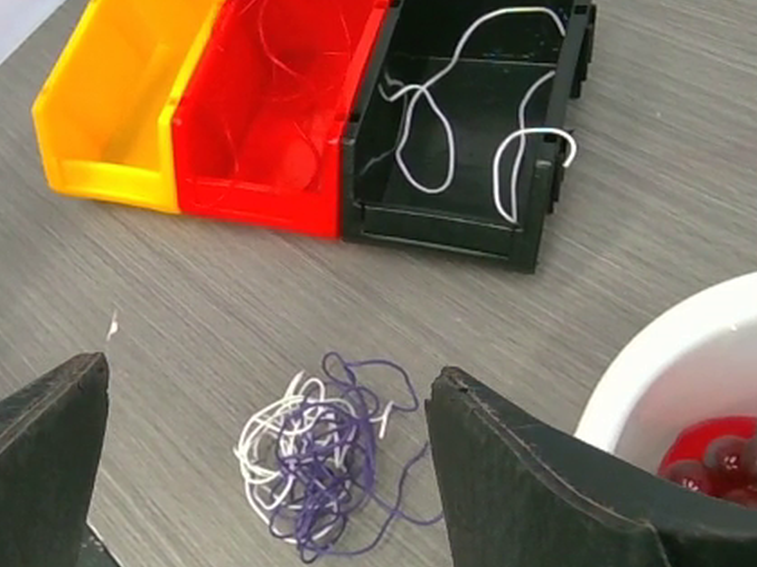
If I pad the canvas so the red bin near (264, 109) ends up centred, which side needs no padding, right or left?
Right
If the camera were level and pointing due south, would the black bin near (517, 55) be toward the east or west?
West
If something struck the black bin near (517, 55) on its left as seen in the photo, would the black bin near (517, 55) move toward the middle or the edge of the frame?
The edge
